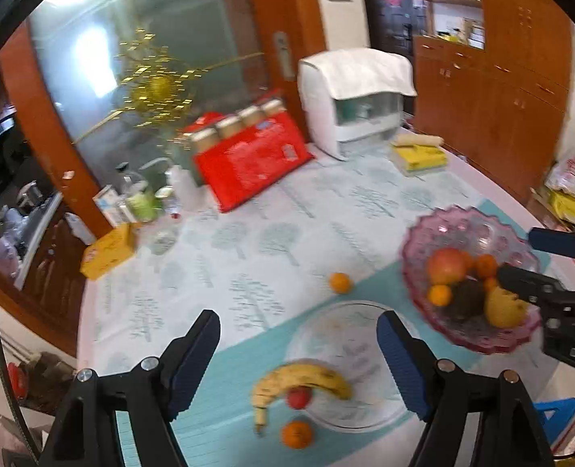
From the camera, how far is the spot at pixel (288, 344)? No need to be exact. Somewhere near 35 centimeters.
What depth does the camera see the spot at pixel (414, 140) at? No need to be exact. About 53 centimeters from the camera.
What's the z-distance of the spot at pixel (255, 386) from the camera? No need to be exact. The spot at pixel (255, 386) sits about 31 centimeters away.
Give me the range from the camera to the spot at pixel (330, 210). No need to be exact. Its depth is about 53 centimeters.
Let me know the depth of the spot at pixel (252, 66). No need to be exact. Maybe 59 centimeters.
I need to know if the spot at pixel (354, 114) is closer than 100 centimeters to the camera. yes
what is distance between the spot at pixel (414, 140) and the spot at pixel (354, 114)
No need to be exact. About 16 centimeters.
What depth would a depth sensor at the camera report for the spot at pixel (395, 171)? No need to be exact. 59 centimeters.
